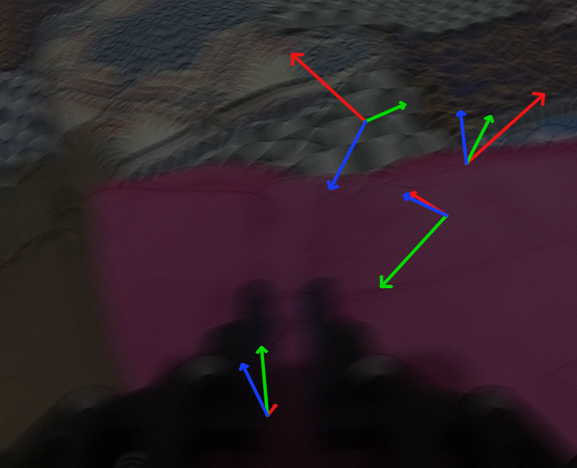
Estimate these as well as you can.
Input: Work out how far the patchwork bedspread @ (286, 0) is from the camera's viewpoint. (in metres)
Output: 0.247
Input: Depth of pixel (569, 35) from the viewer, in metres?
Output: 0.250
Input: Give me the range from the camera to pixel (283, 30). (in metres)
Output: 0.222
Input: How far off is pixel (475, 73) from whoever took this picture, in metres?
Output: 0.220
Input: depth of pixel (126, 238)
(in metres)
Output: 0.125
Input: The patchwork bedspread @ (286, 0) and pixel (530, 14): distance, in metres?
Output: 0.239
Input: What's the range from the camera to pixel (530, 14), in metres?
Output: 0.270
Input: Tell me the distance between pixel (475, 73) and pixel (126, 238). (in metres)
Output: 0.232
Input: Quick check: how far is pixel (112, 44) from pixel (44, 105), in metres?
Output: 0.069
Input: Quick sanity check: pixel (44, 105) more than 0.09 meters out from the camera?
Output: yes
